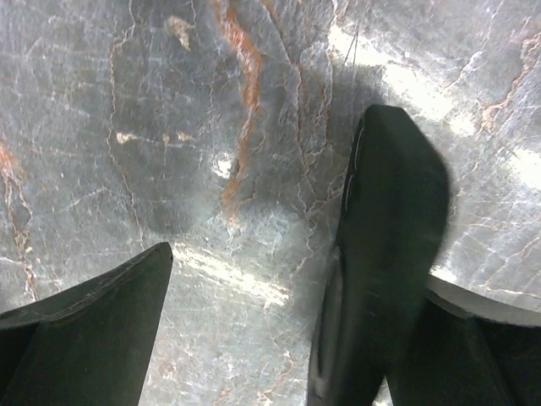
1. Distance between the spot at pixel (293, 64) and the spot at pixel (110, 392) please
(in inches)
4.7 inches
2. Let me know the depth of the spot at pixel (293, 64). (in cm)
11.7 centimetres
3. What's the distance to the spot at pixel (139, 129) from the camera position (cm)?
13.2 centimetres
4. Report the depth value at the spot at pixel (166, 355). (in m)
0.202 metres
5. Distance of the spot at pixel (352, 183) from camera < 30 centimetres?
yes
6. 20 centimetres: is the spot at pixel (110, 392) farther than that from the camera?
no
